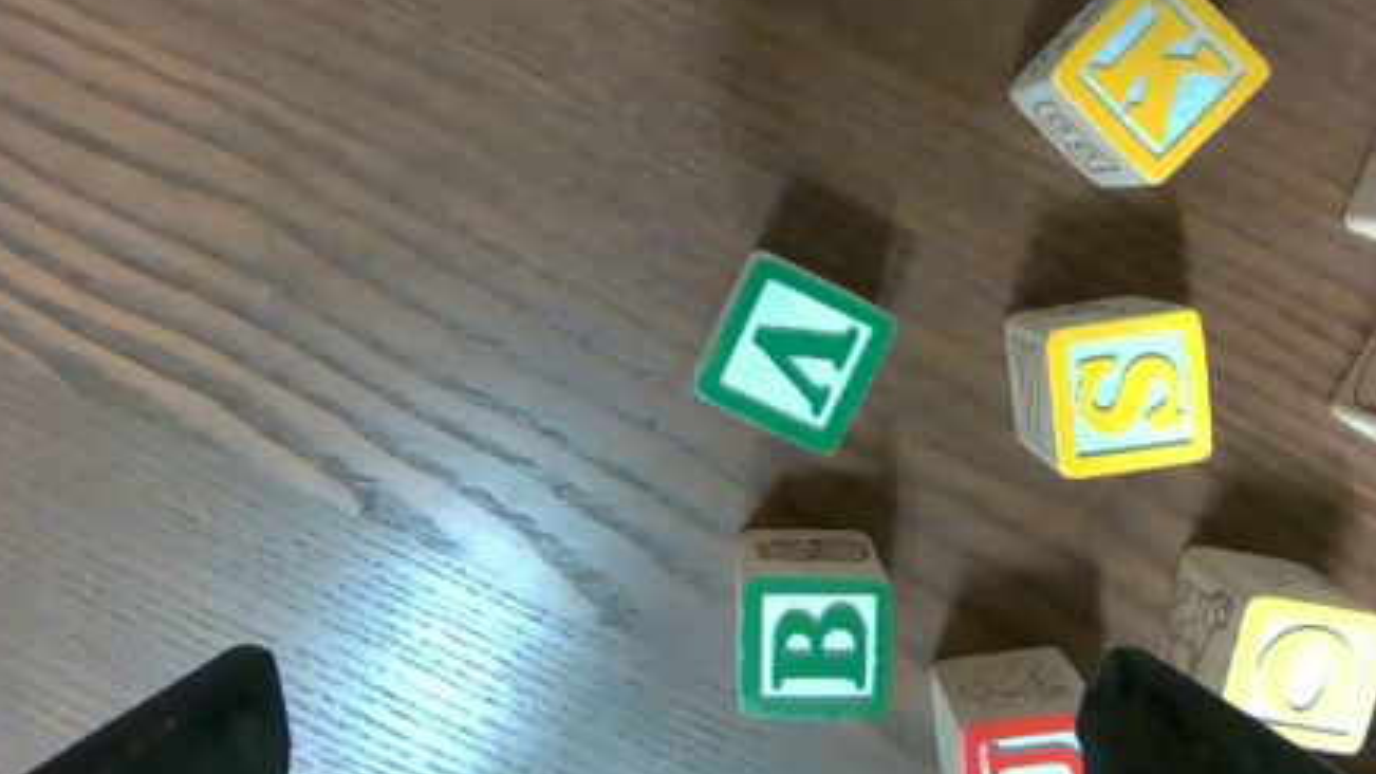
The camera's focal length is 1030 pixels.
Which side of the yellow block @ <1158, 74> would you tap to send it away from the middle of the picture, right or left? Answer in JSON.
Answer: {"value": "left"}
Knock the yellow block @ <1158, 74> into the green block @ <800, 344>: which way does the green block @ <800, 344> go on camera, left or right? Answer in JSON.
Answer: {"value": "left"}
